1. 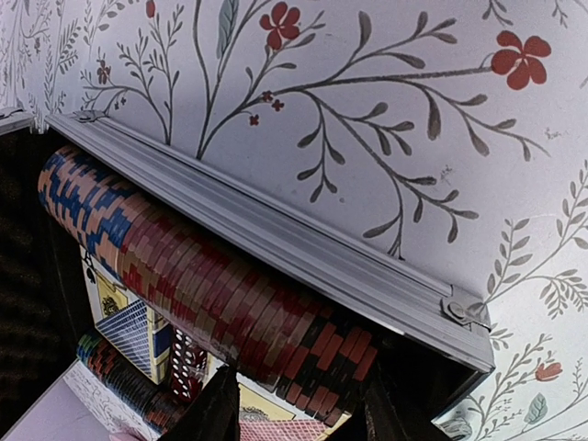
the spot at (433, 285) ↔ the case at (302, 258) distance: 44 mm
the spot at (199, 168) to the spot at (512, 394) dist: 164 mm
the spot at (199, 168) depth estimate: 121 mm
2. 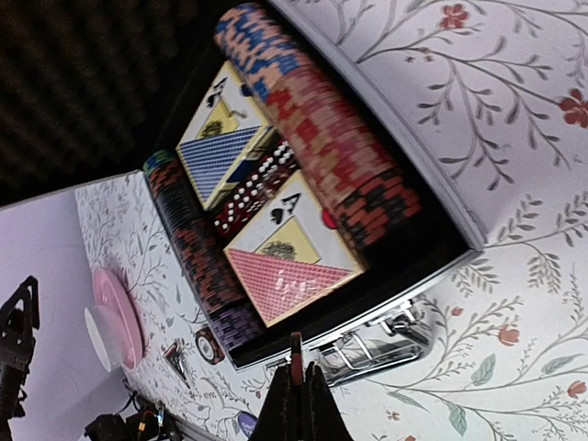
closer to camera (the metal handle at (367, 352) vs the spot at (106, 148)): the metal handle at (367, 352)
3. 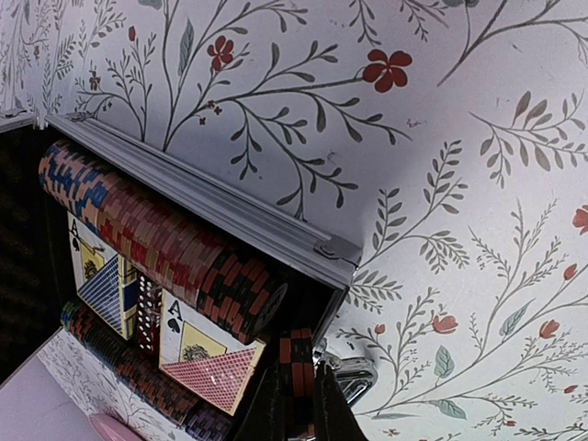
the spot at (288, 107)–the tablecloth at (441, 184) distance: 70 mm
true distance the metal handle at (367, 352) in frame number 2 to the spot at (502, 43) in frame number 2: 186 mm
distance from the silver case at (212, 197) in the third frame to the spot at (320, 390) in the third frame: 91 mm
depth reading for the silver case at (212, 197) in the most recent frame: 134 mm
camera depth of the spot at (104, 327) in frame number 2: 423 mm
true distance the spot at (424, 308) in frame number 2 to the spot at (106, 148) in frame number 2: 271 mm
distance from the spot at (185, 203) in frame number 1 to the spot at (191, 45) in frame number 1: 65 mm
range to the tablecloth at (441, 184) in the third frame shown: 114 mm
